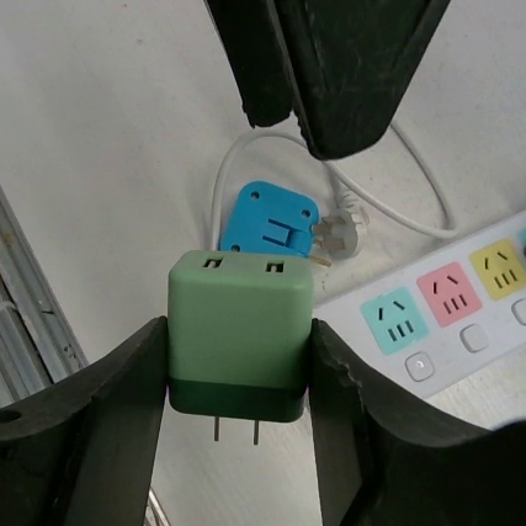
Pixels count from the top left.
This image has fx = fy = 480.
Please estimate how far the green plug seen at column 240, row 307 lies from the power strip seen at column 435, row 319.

205 mm

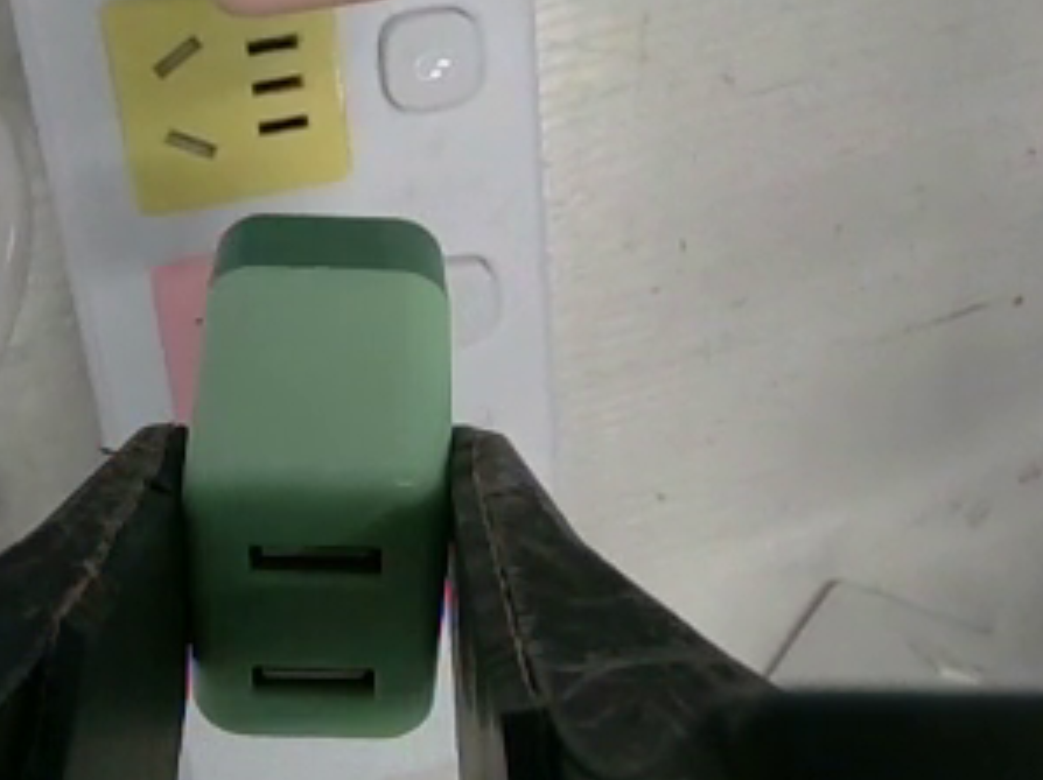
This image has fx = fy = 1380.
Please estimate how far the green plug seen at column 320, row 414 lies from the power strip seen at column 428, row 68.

94 mm

